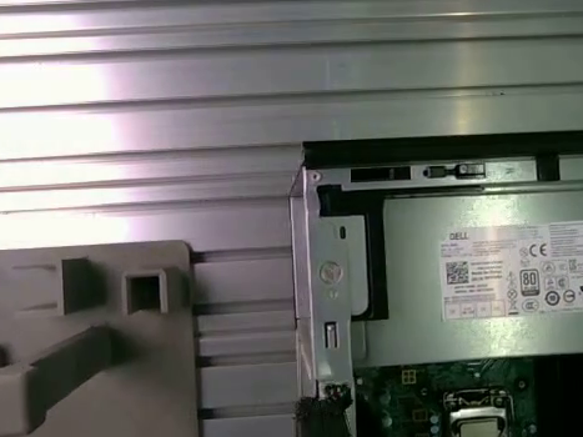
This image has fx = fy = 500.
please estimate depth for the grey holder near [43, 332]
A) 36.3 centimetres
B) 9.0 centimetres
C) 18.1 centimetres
A
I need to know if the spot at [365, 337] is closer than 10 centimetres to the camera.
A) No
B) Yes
A
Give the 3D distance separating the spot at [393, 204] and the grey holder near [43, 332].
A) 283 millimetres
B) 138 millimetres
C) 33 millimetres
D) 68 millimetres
A
